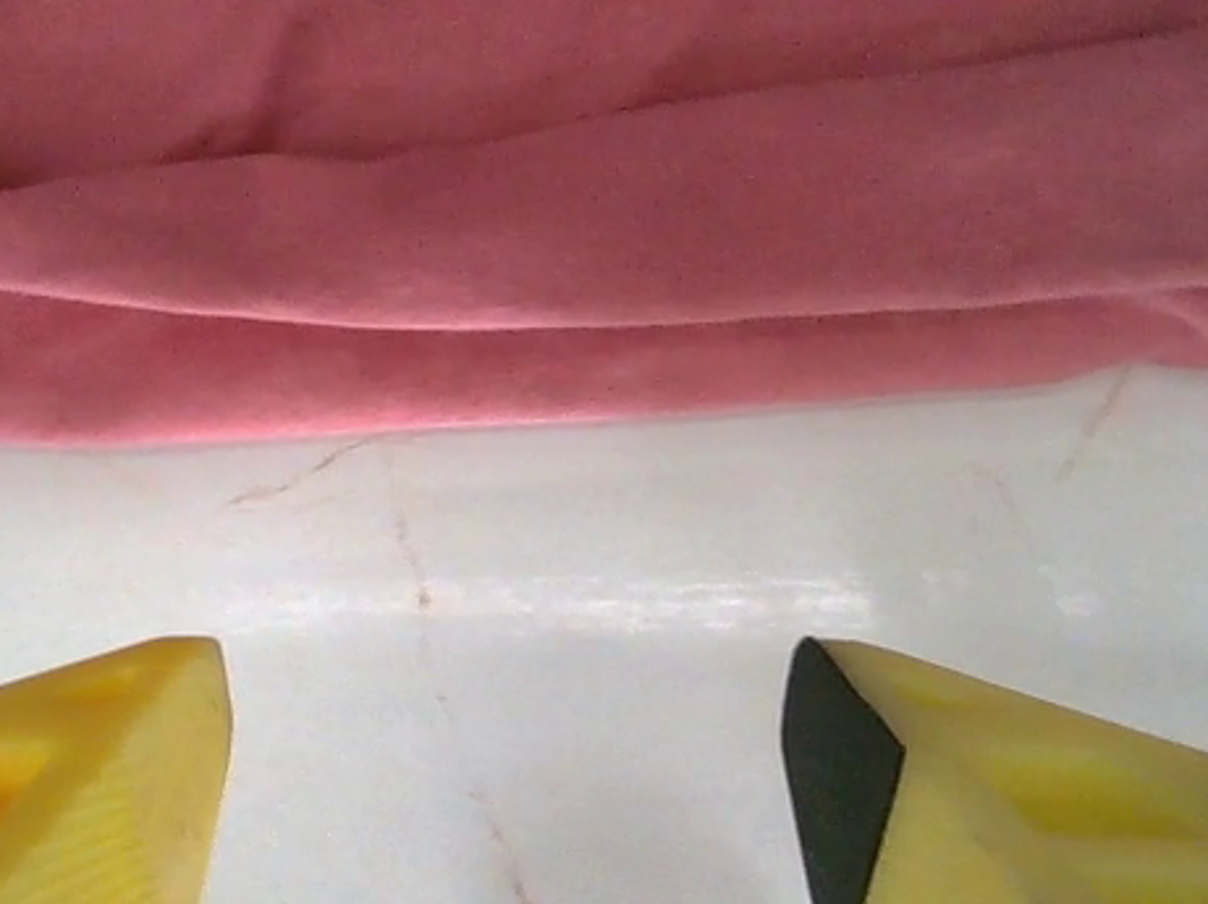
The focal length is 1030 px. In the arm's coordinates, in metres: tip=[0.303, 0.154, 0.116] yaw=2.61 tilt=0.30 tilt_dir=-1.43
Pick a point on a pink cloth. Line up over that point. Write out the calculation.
Pink cloth: at (169, 66)
Where the gripper would land: (613, 383)
Error right in the picture ≈ -0.083 m
Error up in the picture ≈ 0.057 m
Picture right, in the arm's axes = (cos(yaw), sin(yaw)) = (cos(2.61), sin(2.61)) = (-0.862, 0.507)
Picture up, in the arm's axes = (-sin(yaw), cos(yaw)) = (-0.507, -0.862)
Move = error right × picture right + error up × picture up = -0.083 × (-0.862, 0.507) + 0.057 × (-0.507, -0.862) = (0.043, -0.091) m
Goal = tip + move = (0.303, 0.154) + (0.043, -0.091) = (0.346, 0.063) m
Length of the move = √(0.043² + (-0.091)²) = 0.101 m
Lined up to begin with (within 0.02 m)? 0.101 ≥ 0.02, so no
